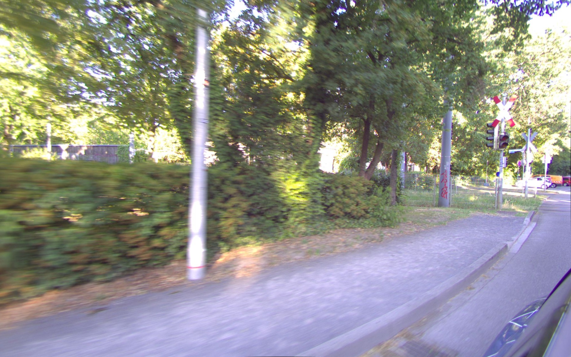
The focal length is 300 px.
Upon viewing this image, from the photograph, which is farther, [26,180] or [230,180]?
[230,180]

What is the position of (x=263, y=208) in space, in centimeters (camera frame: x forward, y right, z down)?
(512, -31, 56)

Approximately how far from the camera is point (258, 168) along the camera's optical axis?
16.1 feet

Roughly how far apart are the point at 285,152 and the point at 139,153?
236cm

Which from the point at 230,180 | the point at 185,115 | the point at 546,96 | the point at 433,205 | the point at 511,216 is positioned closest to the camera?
the point at 230,180

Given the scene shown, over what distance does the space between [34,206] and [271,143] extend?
3.97 meters

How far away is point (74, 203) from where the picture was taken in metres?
2.87

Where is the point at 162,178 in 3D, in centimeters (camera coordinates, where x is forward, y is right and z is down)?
(360, -146, 5)

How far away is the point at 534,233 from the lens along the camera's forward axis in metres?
7.71

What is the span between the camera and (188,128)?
5.09 metres

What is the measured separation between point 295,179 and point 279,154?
0.54 meters

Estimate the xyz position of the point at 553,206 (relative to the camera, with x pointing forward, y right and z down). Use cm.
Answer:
(1369, 1258, 139)

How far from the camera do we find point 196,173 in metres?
3.60

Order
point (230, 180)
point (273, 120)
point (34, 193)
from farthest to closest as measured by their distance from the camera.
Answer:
point (273, 120) → point (230, 180) → point (34, 193)

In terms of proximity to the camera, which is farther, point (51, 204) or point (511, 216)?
point (511, 216)

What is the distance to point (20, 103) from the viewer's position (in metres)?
13.9

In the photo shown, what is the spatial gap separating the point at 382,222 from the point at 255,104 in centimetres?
394

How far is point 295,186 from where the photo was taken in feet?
16.8

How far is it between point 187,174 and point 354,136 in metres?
6.75

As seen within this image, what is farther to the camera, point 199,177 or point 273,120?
point 273,120

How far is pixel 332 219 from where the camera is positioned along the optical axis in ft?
21.3

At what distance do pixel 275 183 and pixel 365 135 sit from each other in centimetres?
381

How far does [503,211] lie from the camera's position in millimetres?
10924
